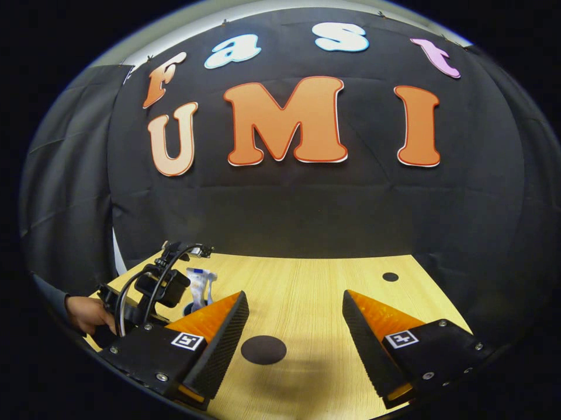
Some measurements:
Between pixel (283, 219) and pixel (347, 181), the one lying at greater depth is pixel (283, 219).
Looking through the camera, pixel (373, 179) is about 18.9 inches away.
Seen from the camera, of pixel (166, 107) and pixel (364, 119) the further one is pixel (166, 107).
